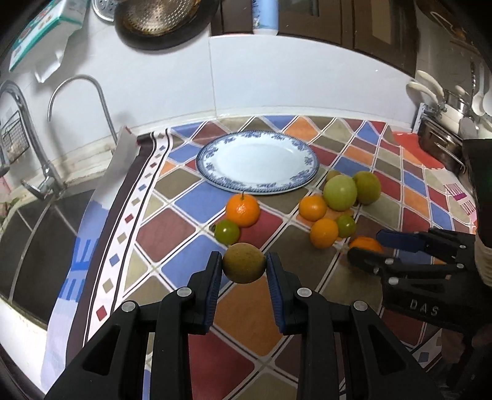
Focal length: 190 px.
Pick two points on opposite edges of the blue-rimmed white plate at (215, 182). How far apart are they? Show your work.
Actual size ≈ 21.6 cm
Edge pixels: (195, 162), (319, 162)
Size in pixels = 319 - 195 = 124 px
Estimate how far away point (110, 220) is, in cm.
25.2
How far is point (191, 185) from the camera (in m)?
0.295
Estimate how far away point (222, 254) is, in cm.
20.4
